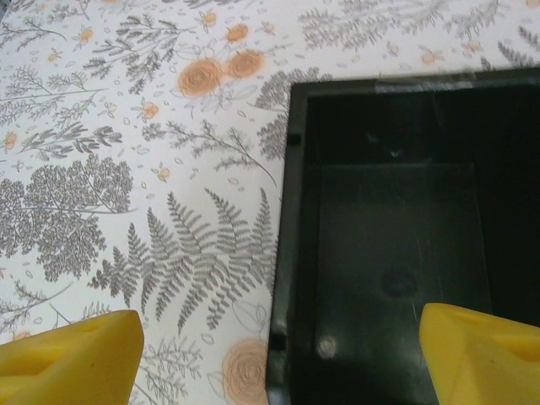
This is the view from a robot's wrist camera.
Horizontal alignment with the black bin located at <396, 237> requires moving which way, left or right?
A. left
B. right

B.

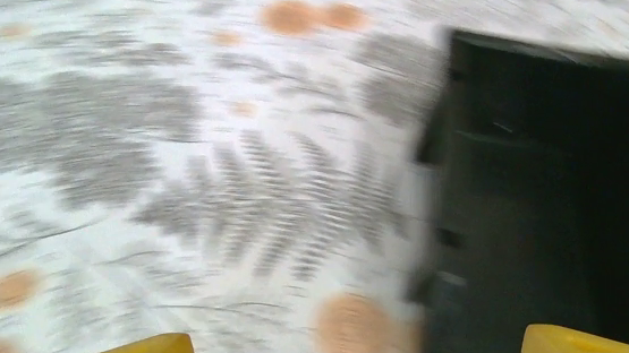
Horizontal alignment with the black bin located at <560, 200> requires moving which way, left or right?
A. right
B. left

A.

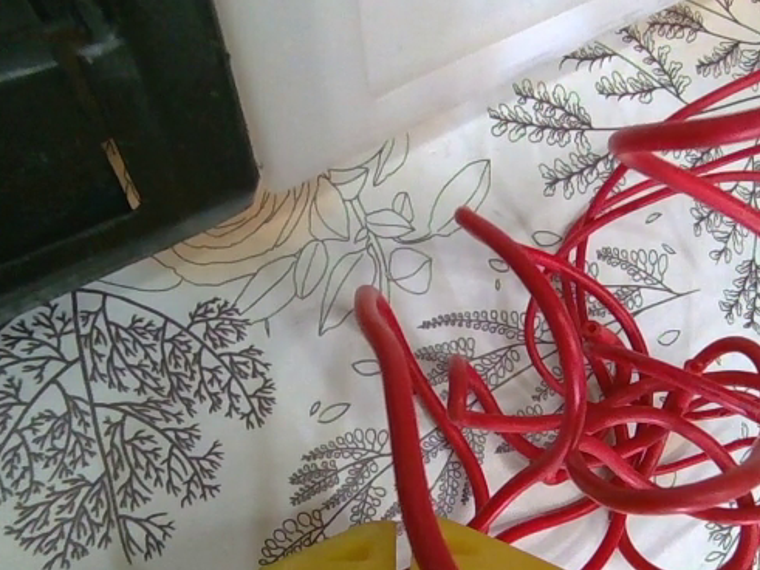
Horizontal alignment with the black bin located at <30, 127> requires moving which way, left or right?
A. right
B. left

B.

